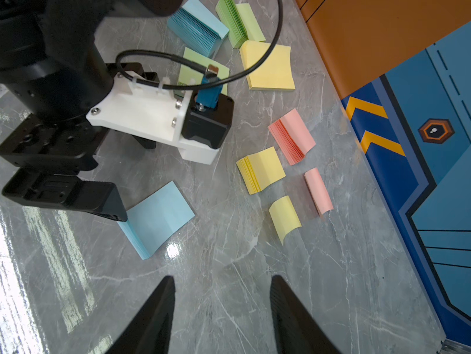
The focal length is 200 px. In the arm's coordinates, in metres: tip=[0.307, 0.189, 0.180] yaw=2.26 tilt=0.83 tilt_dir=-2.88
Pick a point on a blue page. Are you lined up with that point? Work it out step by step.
Blue page: pixel (161, 214)
Going straight down, the gripper lands at: (168, 253)
Error right in the image ~ -0.013 m
Error up in the image ~ 0.043 m
Image right, in the arm's axes = (cos(yaw), sin(yaw)) = (cos(2.26), sin(2.26)) = (-0.636, 0.772)
Image up, in the arm's axes = (-sin(yaw), cos(yaw)) = (-0.772, -0.636)
Move = error right * image right + error up * image up = -0.013 * (-0.636, 0.772) + 0.043 * (-0.772, -0.636) = (-0.025, -0.037) m
Goal = tip + move = (0.307, 0.189) + (-0.025, -0.037) = (0.282, 0.152) m
Length of the move = sqrt((-0.025)**2 + (-0.037)**2) = 0.045 m
Lined up (within 0.02 m)? 0.045 >= 0.02, so no
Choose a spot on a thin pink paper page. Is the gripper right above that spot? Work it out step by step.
Thin pink paper page: pixel (312, 176)
Going straight down, the gripper lands at: (168, 253)
Error right in the image ~ 0.245 m
Error up in the image ~ 0.115 m
Image right, in the arm's axes = (cos(yaw), sin(yaw)) = (cos(2.26), sin(2.26)) = (-0.636, 0.772)
Image up, in the arm's axes = (-sin(yaw), cos(yaw)) = (-0.772, -0.636)
Move = error right * image right + error up * image up = 0.245 * (-0.636, 0.772) + 0.115 * (-0.772, -0.636) = (-0.245, 0.116) m
Goal = tip + move = (0.307, 0.189) + (-0.245, 0.116) = (0.062, 0.305) m
Length of the move = sqrt((-0.245)**2 + 0.116**2) = 0.271 m
Lined up (within 0.02 m)? 0.271 >= 0.02, so no
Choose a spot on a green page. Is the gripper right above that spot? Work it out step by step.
Green page: pixel (255, 34)
Going straight down, the gripper lands at: (168, 253)
Error right in the image ~ 0.130 m
Error up in the image ~ 0.356 m
Image right, in the arm's axes = (cos(yaw), sin(yaw)) = (cos(2.26), sin(2.26)) = (-0.636, 0.772)
Image up, in the arm's axes = (-sin(yaw), cos(yaw)) = (-0.772, -0.636)
Move = error right * image right + error up * image up = 0.130 * (-0.636, 0.772) + 0.356 * (-0.772, -0.636) = (-0.358, -0.126) m
Goal = tip + move = (0.307, 0.189) + (-0.358, -0.126) = (-0.051, 0.063) m
Length of the move = sqrt((-0.358)**2 + (-0.126)**2) = 0.380 m
Lined up (within 0.02 m)? 0.380 >= 0.02, so no
